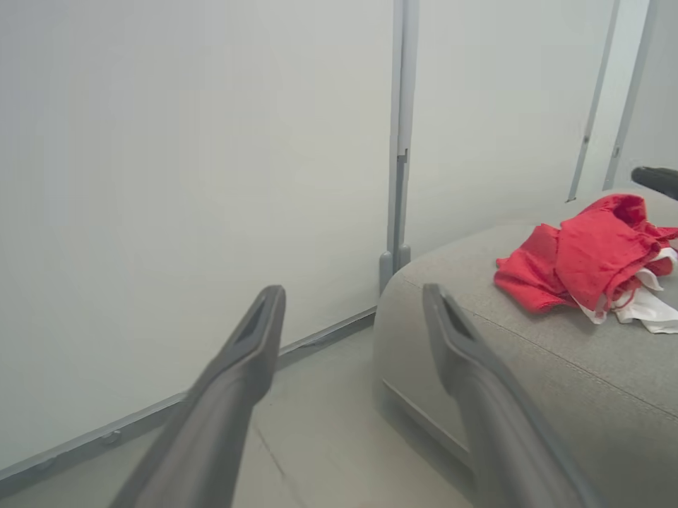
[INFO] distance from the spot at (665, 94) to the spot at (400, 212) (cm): 109.1
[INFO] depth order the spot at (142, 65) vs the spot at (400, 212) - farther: spot at (400, 212)
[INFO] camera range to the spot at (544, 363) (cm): 40.1
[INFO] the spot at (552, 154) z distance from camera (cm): 129.9
